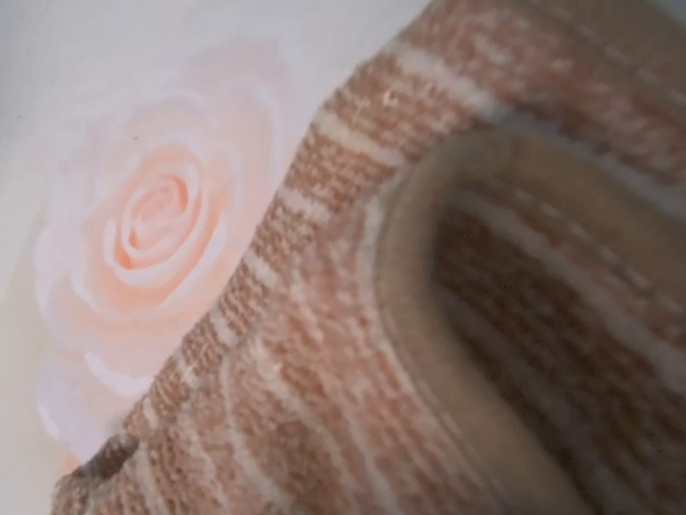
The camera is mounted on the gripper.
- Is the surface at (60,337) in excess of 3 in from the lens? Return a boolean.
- true
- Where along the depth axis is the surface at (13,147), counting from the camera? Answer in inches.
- 6 in
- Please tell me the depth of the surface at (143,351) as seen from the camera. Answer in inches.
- 5 in
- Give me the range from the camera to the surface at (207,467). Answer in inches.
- 3 in
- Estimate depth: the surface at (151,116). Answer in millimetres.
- 137 mm
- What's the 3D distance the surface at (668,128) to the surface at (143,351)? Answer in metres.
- 0.11 m
